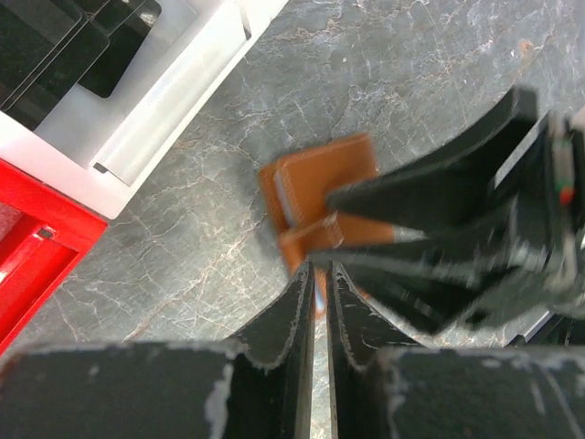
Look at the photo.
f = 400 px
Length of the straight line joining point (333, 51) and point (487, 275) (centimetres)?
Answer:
17 cm
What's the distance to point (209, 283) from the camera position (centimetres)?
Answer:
23 cm
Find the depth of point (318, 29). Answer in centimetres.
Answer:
24 cm
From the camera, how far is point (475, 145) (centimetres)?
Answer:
17 cm
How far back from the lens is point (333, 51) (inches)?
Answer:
10 in
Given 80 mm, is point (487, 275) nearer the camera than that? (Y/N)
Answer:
N
